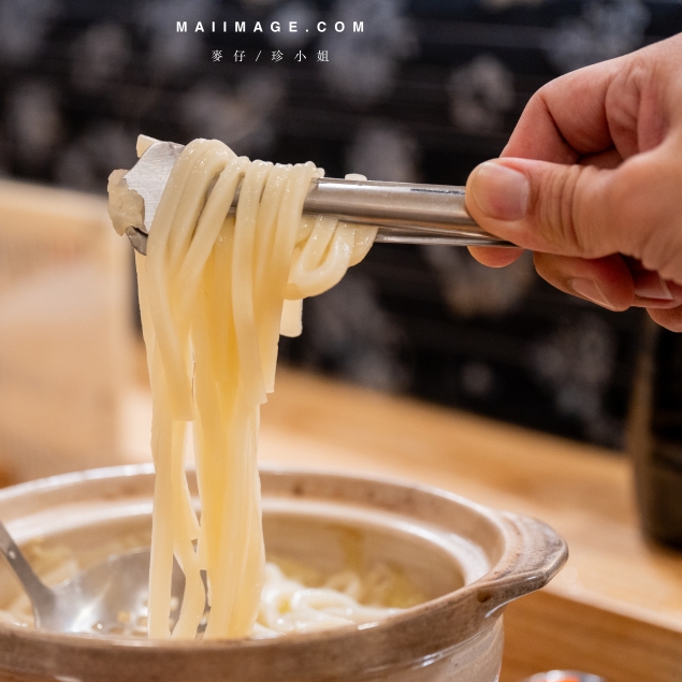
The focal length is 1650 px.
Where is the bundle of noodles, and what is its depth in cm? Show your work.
Position in the image: (222, 362)
Opposite edges: (191, 637), (247, 160)
Span in pixels = sqrt((247 - 191)**2 + (637 - 160)**2) = 480 px
Actual span ~ 14.9 cm
Depth = focal length * actual span / span in pixels = 1650 * 14.9 / 480 = 51.2 cm
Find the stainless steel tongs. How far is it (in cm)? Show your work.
Position in the image: (339, 200)
Opposite edges: (124, 178), (510, 245)
Span in pixels = sqrt((510 - 124)**2 + (245 - 178)**2) = 392 px
Actual span ~ 11.5 cm
Depth = focal length * actual span / span in pixels = 1650 * 11.5 / 392 = 48.4 cm
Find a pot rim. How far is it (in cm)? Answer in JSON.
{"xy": [211, 655], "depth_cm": 42.0}
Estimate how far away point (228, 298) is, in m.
0.514
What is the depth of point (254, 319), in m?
0.507
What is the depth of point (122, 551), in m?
0.573
